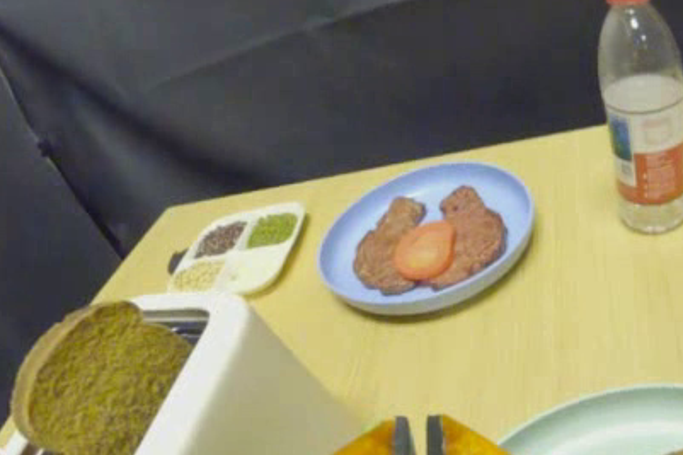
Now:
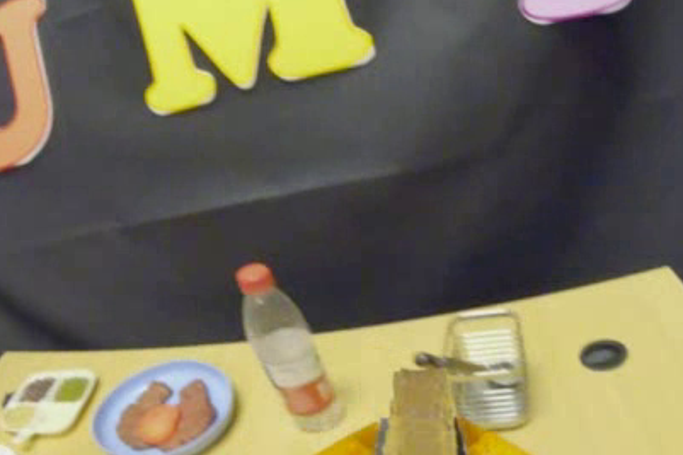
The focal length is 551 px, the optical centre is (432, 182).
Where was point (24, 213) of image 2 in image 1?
[201, 25]
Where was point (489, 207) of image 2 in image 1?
out of view
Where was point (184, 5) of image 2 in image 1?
out of view
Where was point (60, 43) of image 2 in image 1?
out of view
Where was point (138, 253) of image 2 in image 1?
[359, 55]
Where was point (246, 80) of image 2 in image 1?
out of view
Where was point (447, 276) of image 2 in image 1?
out of view
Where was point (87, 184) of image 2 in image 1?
out of view
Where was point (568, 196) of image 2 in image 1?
out of view
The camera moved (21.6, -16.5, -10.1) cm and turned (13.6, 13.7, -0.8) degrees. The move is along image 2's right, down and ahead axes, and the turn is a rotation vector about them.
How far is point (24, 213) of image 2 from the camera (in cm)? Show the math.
Match in image 1: (201, 25)
Lens distortion: too large to triangulate
Depth ≈ 77.2 cm
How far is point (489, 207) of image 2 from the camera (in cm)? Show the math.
Match in image 1: out of view, so can't triangulate
Depth ≈ 83.4 cm
